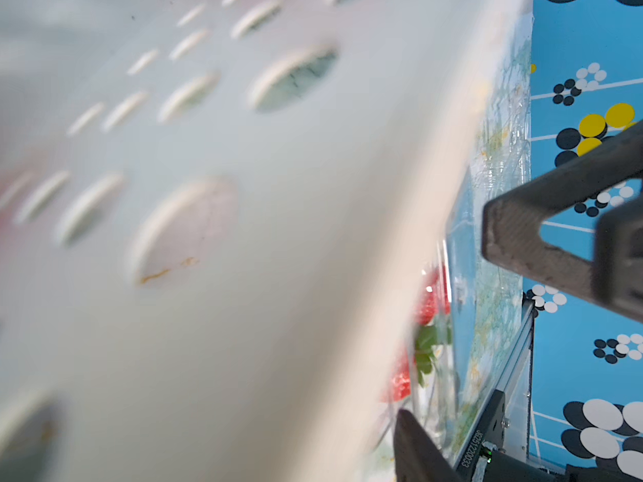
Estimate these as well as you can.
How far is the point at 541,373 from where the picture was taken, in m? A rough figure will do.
0.61 metres
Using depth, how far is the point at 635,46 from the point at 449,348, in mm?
453 millimetres
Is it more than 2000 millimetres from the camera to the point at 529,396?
No
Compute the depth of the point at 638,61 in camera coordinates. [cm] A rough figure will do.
45 centimetres
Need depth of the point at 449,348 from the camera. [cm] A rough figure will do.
29 centimetres
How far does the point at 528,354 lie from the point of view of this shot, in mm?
586 millimetres
